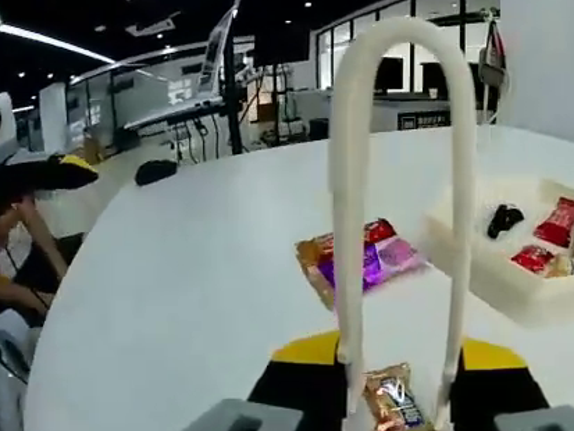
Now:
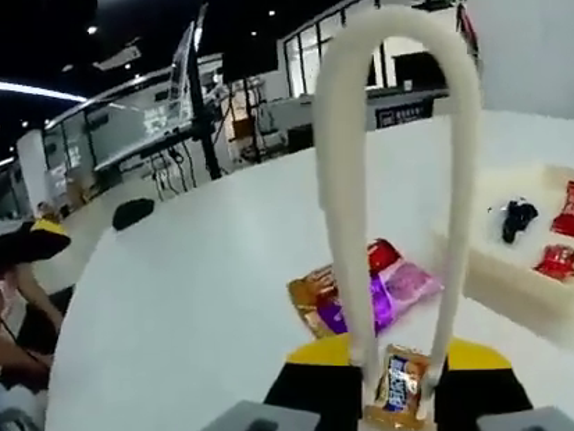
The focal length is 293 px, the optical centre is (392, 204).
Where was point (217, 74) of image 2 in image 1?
[247, 56]
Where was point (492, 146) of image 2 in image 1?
[500, 159]
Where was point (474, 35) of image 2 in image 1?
[503, 52]
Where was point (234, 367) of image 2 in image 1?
[237, 304]
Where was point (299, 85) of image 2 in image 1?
[327, 78]
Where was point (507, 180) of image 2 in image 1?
[504, 188]
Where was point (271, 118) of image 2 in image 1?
[295, 107]
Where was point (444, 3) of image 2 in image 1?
[477, 17]
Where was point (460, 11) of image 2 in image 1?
[492, 27]
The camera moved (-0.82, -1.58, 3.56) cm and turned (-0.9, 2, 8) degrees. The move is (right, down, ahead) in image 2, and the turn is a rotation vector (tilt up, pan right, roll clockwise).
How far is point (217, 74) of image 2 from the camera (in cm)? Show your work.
Match in image 1: (247, 56)
Lens distortion: too large to triangulate
Depth by eye ≈ 499.3 cm
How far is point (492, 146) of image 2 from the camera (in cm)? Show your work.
Match in image 1: (500, 159)
Lens distortion: small
With the camera's turn undone = (500, 159) rotated by (0.9, -2, -8) degrees = (481, 141)
Shift in x = 481 - 492 = -11 px
Pixels from centre = 481 - 392 = 89 px
Depth = (focal length · move right - pixels from centre · move ahead) / shift = (293 · (-0.82) - 89 · 3.56) / (-11) = (-240.26 - 316.84) / (-11) = -557.1 / (-11) = 50.6 cm
